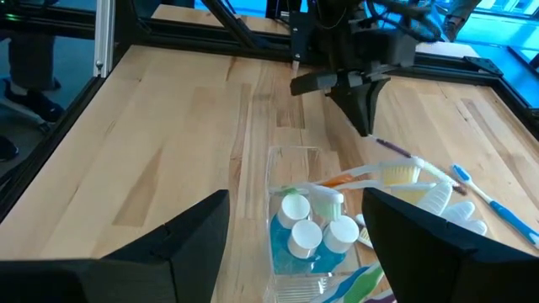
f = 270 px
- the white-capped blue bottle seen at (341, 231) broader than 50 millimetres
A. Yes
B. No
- B
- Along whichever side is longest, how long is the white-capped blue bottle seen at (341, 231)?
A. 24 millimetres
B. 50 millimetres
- B
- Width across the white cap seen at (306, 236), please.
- 21 millimetres
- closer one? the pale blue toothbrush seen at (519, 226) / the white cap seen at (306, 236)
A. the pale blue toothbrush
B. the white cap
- B
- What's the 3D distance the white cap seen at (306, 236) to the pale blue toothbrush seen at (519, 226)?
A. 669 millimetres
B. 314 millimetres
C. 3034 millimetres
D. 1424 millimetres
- B
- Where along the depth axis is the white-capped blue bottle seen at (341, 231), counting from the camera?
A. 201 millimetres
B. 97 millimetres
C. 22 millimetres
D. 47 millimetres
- A
